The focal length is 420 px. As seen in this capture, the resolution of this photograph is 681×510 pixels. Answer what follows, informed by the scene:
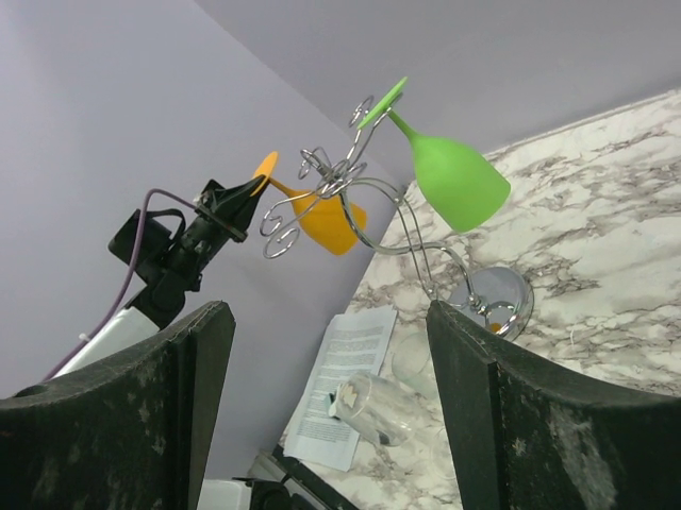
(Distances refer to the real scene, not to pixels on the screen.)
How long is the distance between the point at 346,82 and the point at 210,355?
34.64 inches

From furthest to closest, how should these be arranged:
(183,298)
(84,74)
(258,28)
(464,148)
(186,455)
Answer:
(258,28) > (84,74) > (183,298) > (464,148) > (186,455)

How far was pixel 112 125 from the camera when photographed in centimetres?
77.3

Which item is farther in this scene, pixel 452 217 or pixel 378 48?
pixel 378 48

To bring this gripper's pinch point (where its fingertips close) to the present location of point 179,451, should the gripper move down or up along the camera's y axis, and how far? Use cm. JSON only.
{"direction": "down", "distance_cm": 2.8}

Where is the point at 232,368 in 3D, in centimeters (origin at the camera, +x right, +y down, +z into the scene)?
(-23.0, 22.7, 85.9)

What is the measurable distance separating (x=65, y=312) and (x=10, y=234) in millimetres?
154

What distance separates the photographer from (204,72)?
0.877m

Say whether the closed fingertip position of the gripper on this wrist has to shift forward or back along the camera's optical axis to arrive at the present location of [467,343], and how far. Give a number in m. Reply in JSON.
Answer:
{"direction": "back", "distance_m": 0.050}

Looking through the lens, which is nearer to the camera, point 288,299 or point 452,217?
point 452,217

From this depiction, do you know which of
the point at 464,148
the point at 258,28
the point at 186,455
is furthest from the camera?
the point at 258,28

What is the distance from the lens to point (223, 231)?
23.35 inches

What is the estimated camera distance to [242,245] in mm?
887

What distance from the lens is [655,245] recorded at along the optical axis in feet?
1.599

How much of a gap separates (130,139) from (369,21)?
1.632 ft

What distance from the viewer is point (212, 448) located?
2.717 feet

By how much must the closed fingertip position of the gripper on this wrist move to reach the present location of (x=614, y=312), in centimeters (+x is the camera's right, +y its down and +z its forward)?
(32.0, 4.4, 33.0)

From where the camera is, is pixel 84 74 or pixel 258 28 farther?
pixel 258 28

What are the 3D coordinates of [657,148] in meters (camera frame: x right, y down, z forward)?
(0.431, -0.151, 0.566)

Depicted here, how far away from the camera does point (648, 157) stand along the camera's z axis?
568mm

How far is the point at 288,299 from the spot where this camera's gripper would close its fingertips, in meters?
0.800

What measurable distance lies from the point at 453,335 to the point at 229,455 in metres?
0.869

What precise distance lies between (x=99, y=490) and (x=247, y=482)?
0.576m

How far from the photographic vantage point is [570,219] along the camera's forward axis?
609mm

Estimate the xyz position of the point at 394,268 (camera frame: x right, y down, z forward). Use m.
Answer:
(0.109, 0.022, 0.903)

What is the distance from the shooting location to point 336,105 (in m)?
0.981

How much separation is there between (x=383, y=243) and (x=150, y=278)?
57.6 centimetres
